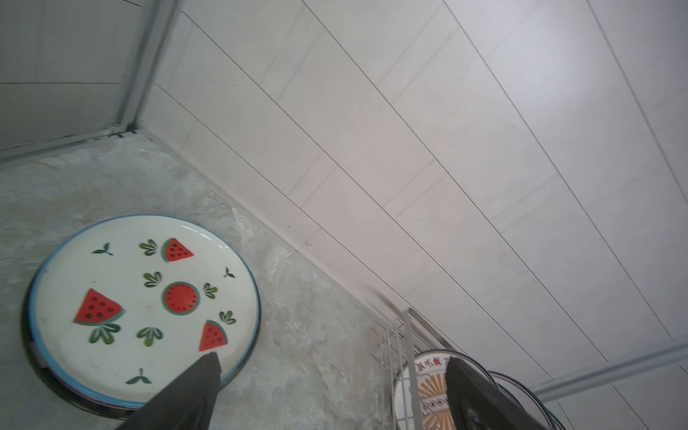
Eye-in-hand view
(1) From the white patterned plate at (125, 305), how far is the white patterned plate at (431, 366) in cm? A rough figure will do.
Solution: 49
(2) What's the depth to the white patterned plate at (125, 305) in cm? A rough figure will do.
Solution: 24
